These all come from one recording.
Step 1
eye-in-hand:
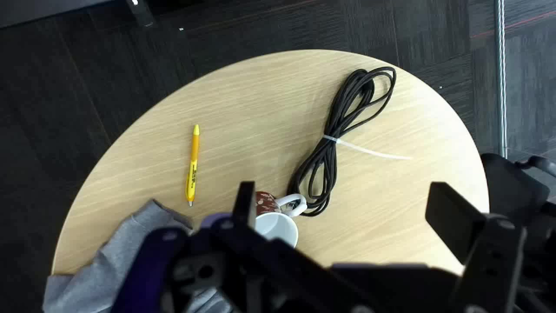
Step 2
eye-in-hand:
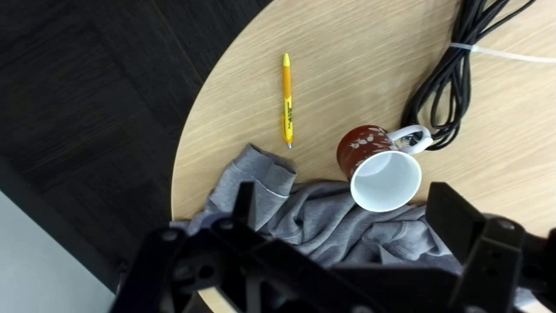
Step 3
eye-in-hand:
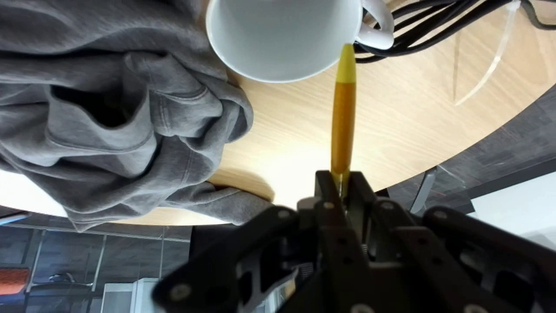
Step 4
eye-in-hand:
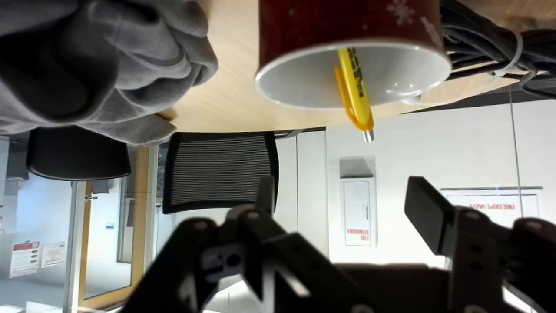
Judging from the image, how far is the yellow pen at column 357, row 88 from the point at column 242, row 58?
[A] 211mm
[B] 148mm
A
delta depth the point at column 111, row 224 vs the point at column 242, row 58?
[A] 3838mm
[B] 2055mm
A
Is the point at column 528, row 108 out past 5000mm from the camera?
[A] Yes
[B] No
B
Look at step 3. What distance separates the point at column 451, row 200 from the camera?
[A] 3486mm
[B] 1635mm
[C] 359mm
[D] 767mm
A
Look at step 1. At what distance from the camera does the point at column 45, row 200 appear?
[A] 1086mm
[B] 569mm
A
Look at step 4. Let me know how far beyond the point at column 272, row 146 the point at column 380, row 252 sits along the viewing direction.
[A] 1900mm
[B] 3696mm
A
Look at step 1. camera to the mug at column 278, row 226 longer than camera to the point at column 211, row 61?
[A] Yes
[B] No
B
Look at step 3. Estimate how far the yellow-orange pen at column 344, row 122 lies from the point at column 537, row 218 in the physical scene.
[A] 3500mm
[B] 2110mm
A
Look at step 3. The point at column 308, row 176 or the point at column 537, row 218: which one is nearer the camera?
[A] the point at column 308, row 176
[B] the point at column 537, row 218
A
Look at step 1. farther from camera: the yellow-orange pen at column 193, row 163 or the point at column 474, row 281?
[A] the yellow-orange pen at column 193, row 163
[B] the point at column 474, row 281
A
